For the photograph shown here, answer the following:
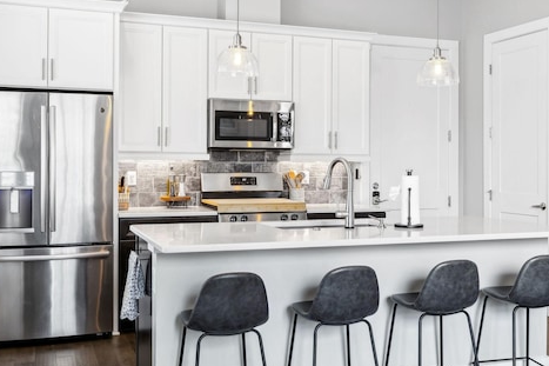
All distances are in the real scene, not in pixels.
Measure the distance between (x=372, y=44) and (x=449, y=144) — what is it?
1.27 m

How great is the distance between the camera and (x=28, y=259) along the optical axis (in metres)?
4.59

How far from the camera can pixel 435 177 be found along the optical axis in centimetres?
643

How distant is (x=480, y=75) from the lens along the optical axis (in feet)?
20.5

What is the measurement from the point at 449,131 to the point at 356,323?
3.70m

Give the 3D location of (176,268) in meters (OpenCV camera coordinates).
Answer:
(-0.47, 0.41, 3.15)

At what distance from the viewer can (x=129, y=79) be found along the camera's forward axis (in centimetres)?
512

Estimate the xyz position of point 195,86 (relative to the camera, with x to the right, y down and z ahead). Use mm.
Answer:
(-637, -780, 5307)

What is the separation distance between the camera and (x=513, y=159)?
5.81 metres

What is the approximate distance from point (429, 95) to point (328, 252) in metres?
3.43

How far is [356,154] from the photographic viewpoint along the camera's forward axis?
5.82 m

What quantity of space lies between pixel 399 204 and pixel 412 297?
2.97 metres

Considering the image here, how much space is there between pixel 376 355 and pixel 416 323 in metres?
0.35

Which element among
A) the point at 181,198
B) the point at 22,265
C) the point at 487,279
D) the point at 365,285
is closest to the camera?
the point at 365,285

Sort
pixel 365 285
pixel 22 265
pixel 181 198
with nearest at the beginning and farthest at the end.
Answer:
pixel 365 285, pixel 22 265, pixel 181 198

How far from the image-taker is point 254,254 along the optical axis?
3309mm

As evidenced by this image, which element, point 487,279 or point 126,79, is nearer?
point 487,279

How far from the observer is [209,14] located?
568 cm

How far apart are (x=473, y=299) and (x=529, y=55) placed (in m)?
3.09

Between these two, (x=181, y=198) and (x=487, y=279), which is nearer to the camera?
(x=487, y=279)

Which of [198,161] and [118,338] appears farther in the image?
[198,161]

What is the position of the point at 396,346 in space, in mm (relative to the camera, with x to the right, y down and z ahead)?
(665, 888, 3573)

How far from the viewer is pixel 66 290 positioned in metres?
4.68
